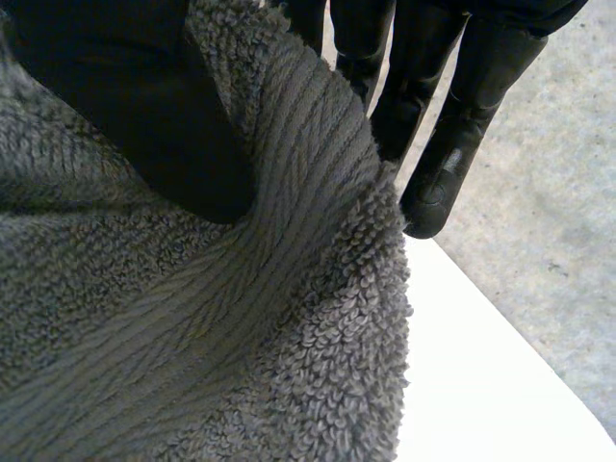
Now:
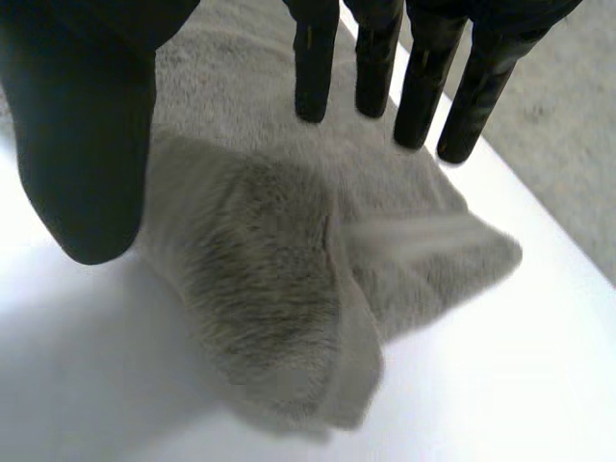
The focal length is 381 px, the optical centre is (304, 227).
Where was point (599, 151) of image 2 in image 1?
[493, 216]
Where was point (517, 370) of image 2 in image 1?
[448, 429]
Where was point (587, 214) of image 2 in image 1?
[490, 268]
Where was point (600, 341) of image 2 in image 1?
[510, 386]
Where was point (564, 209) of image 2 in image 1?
[471, 265]
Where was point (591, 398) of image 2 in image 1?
[508, 443]
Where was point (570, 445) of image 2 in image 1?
out of view
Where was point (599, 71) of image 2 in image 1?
[485, 152]
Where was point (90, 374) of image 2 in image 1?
out of view
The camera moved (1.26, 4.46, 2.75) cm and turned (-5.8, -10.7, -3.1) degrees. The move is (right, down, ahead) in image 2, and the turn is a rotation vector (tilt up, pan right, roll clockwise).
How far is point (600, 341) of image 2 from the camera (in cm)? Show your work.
Same point in image 1: (510, 386)
Lens distortion: small
Without the rotation = (510, 386) rotated by (5.8, 10.7, 3.1) degrees = (593, 373)
Disparity in y = 373 − 341 = 32 px
Pixels from centre = 373 − 227 = 146 px
Depth = (focal length × move down − pixels from centre × move ahead) ÷ disparity = (381 × 4.46 − 146 × 2.75) ÷ 32 = (1699.26 − 401.5) ÷ 32 = 1297.76 ÷ 32 = 40.6 cm
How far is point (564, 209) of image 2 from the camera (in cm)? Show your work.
Same point in image 1: (471, 265)
Lens distortion: small
Without the rotation = (471, 265) rotated by (5.8, 10.7, 3.1) degrees = (561, 240)
Disparity in y = 240 − 209 = 31 px
Pixels from centre = 240 − 227 = 13 px
Depth = (focal length × move down − pixels from centre × move ahead) ÷ disparity = (381 × 4.46 − 13 × 2.75) ÷ 31 = (1699.26 − 35.75) ÷ 31 = 1663.51 ÷ 31 = 53.7 cm
